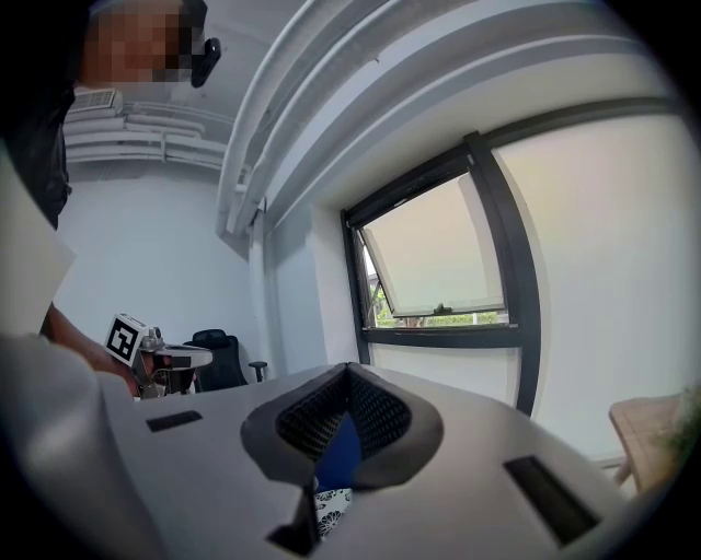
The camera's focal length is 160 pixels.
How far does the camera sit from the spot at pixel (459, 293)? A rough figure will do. 82 cm
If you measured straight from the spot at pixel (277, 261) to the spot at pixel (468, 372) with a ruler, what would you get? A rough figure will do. 149 cm
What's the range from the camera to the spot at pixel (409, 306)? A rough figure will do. 105 cm
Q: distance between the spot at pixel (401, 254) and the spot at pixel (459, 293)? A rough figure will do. 43 cm
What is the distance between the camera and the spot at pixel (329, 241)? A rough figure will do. 102 cm
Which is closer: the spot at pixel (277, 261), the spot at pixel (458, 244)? the spot at pixel (458, 244)
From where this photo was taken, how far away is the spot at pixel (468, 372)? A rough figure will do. 63 cm
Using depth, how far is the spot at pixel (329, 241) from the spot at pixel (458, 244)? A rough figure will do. 75 cm
